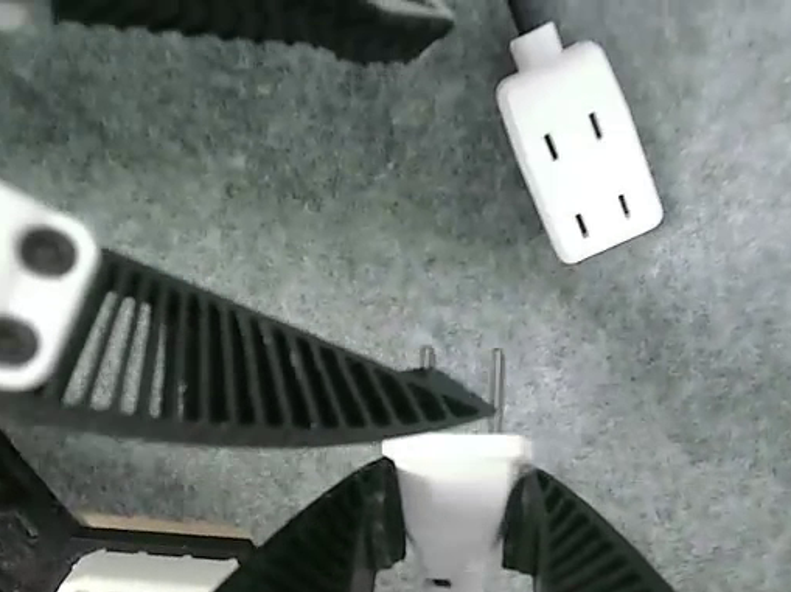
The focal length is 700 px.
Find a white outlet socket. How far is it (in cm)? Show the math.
Location: (583, 149)
Edge pixels: (532, 33), (618, 245)
Span in the image = sqrt((618 - 532)^2 + (245 - 33)^2) = 229 px
Actual span ≈ 5.6 cm
Depth = focal length * actual span / span in the image = 700 * 5.6 / 229 = 17.1 cm
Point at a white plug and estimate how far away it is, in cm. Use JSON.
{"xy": [449, 499], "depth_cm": 11.4}
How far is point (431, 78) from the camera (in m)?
0.185
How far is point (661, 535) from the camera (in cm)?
24.7
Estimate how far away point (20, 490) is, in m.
0.232
